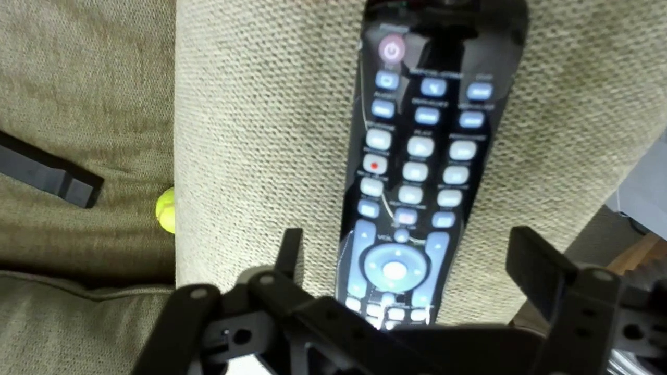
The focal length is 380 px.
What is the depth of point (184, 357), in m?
0.084
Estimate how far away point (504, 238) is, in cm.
18.9
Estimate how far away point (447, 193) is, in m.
0.137
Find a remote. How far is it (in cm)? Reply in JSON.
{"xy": [441, 47], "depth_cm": 11.3}
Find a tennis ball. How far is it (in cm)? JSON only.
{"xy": [165, 210], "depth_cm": 48.7}
